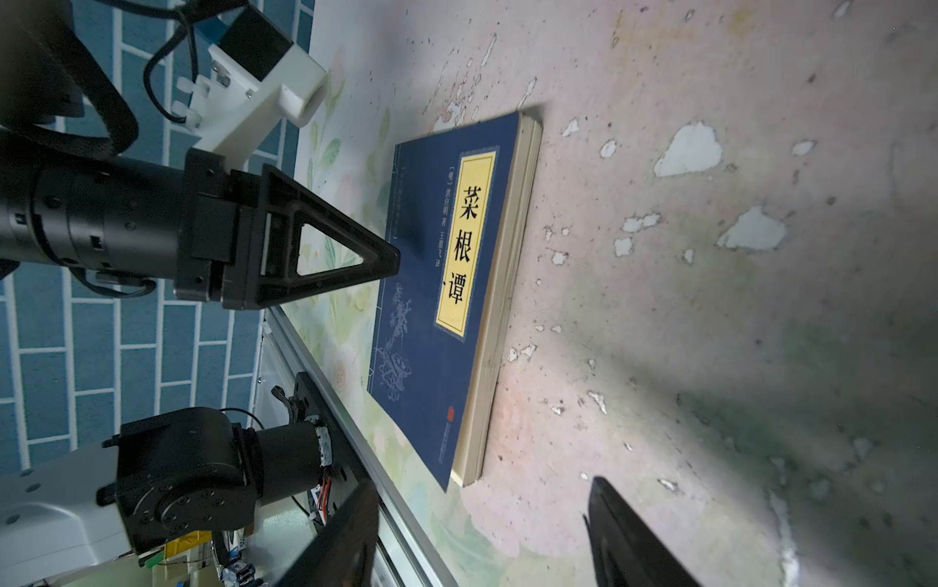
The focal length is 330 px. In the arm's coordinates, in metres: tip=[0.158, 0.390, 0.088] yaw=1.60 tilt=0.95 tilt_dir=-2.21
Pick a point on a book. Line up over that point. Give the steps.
Book: at (460, 172)
Spot straight below the gripper: (598, 438)
Error right in the image ~ -0.070 m
Error up in the image ~ 0.129 m
Image right, in the arm's axes = (cos(yaw), sin(yaw)) = (cos(1.60), sin(1.60)) = (-0.029, 1.000)
Image up, in the arm's axes = (-sin(yaw), cos(yaw)) = (-1.000, -0.029)
Move = error right * image right + error up * image up = -0.070 * (-0.029, 1.000) + 0.129 * (-1.000, -0.029) = (-0.127, -0.074) m
Target = tip + move = (0.158, 0.390) + (-0.127, -0.074) = (0.031, 0.316) m
Distance to move = sqrt((-0.127)**2 + (-0.074)**2) = 0.147 m
Lined up before moving (within 0.02 m)? 0.147 >= 0.02, so no
